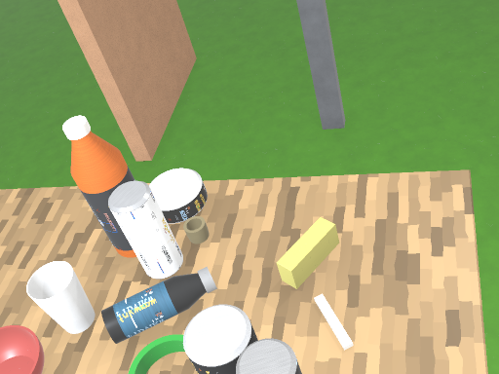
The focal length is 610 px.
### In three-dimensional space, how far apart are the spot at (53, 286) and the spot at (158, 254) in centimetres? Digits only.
14

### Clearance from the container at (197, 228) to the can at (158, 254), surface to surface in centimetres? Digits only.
2

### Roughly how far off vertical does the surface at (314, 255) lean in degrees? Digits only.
1

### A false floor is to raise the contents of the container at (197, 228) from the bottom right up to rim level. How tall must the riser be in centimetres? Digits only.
2

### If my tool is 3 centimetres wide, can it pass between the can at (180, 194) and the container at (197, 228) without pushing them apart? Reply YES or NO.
NO

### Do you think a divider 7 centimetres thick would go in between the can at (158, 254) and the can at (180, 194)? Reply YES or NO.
NO

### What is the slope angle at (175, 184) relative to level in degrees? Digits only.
0

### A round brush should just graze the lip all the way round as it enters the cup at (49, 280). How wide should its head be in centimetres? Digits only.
6

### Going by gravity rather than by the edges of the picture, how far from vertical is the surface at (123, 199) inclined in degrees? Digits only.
90

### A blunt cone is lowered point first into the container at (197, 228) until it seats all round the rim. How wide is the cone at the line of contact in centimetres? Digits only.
2

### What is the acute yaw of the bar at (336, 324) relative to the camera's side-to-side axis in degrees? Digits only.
69

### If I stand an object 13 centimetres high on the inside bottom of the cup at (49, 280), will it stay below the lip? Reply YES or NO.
NO

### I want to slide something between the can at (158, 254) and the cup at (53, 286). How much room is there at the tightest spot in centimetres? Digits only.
7

